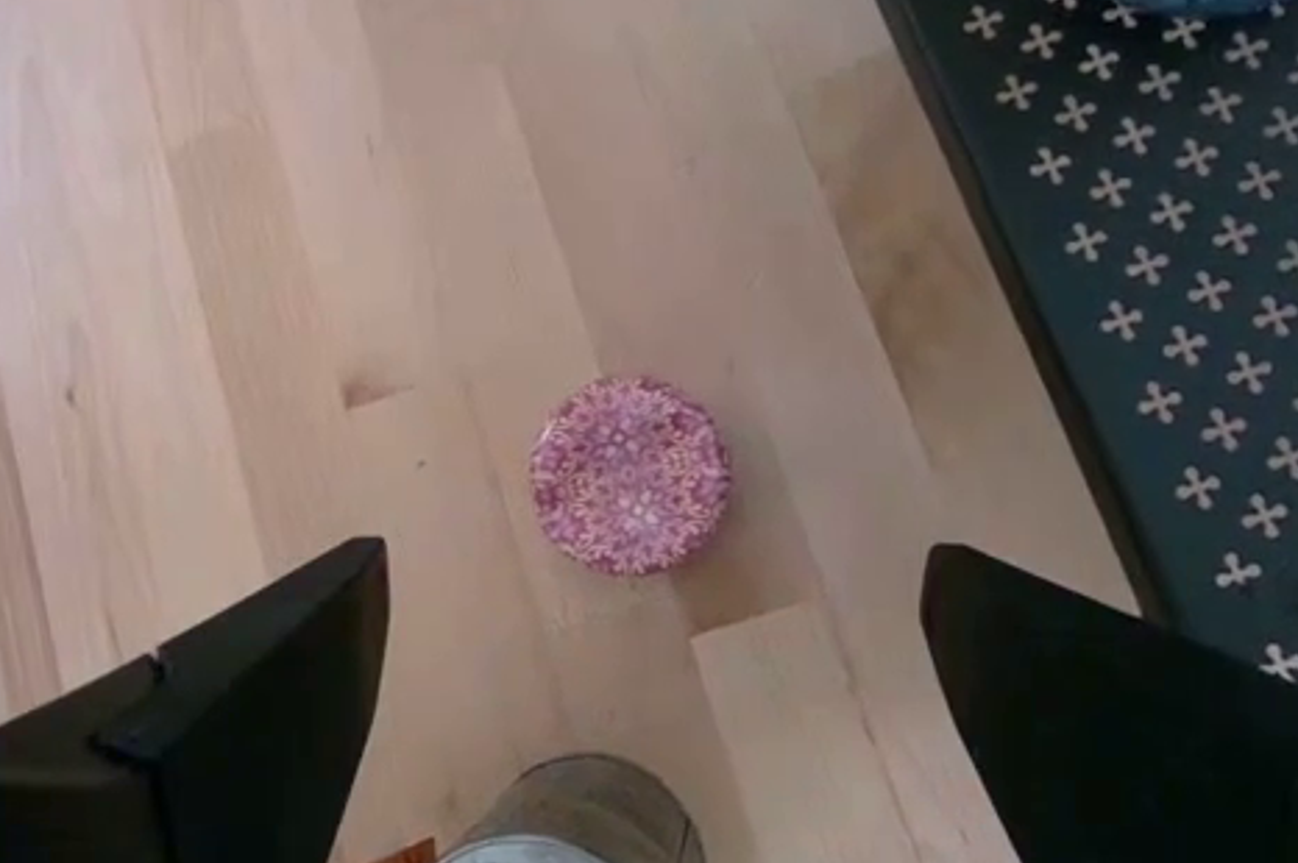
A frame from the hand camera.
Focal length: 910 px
How wide do my fingers need to spread to hold the purple-speckled holder seen at (630, 474)? Use meters. A rough figure will do.

0.06 metres

Give me the depth of the purple-speckled holder seen at (630, 474). Use meters. A rough figure will do.

0.28 metres

